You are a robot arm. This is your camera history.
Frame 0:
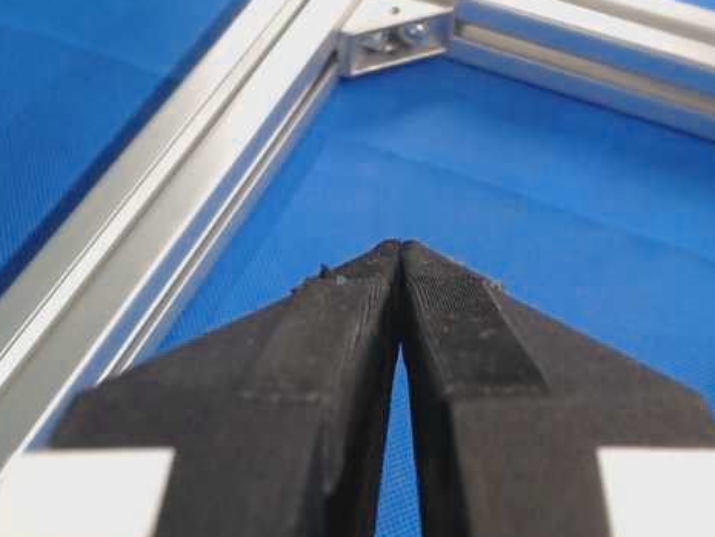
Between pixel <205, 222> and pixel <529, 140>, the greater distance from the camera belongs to pixel <529, 140>.
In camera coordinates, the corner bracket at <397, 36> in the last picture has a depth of 31.7 cm.
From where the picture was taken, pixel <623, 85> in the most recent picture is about 30.6 cm away.
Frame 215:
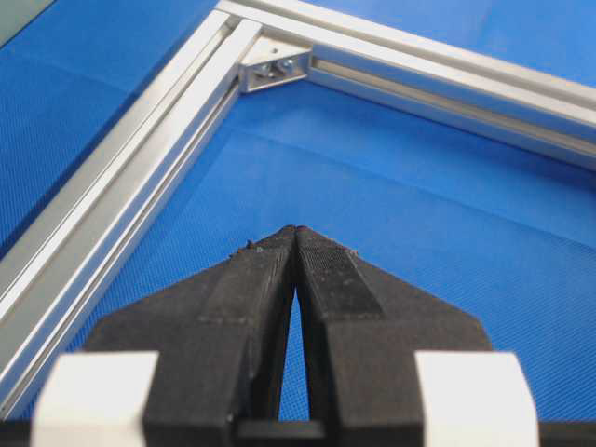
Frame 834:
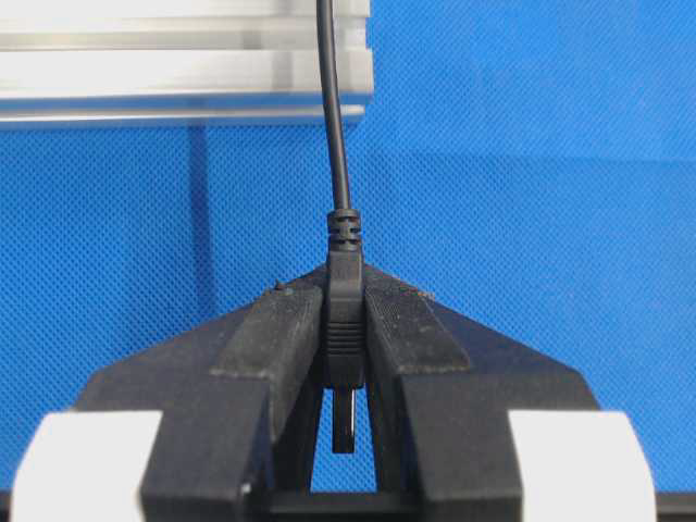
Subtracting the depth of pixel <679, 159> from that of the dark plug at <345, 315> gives -7.4 cm.
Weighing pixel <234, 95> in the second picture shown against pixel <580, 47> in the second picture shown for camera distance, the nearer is pixel <234, 95> in the second picture shown.
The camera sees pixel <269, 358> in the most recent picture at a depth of 8.2 cm.
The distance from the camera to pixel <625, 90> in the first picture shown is 30.5 cm.
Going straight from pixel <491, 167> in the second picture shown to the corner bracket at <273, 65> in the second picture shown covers 12.2 cm.
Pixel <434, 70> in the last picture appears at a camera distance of 19.6 cm.
